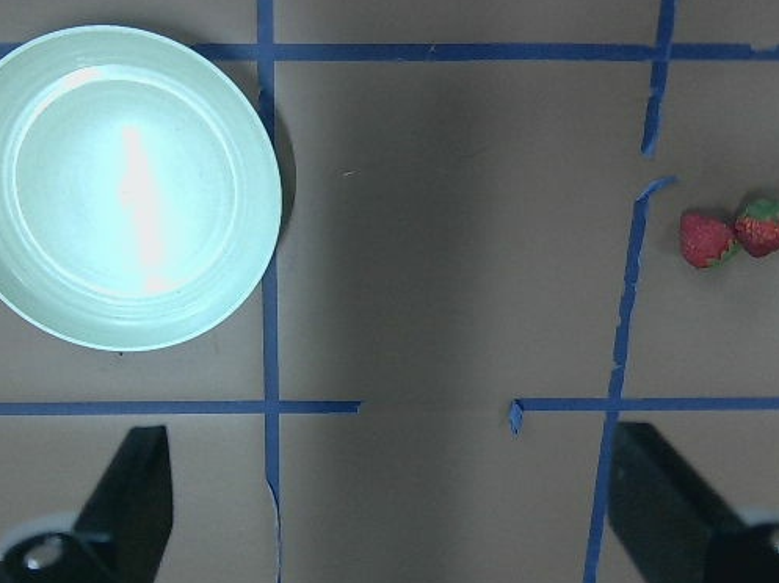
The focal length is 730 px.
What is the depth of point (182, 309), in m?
0.472
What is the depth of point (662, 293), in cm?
48.9
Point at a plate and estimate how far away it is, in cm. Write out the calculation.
Position in the image: (115, 184)
Edges: (114, 27), (114, 348)
Apparent size = 348 − 27 = 321 px
Physical size ≈ 19.6 cm
Depth = focal length × physical size ÷ apparent size = 730 × 19.6 ÷ 321 = 44.6 cm
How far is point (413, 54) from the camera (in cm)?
44.0
